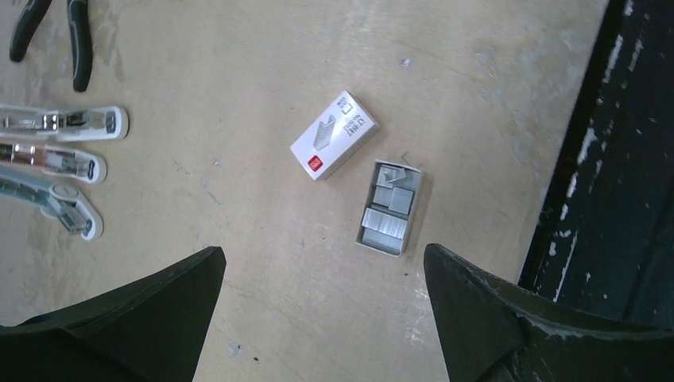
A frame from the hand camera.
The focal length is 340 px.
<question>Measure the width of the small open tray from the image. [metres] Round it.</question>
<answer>0.03 m</answer>
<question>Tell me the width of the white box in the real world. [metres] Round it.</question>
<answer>0.03 m</answer>
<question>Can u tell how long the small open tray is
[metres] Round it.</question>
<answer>0.06 m</answer>
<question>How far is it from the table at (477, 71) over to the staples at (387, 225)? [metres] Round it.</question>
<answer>0.11 m</answer>
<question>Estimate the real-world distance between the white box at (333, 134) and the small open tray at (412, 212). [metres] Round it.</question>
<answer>0.07 m</answer>
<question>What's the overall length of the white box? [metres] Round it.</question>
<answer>0.06 m</answer>
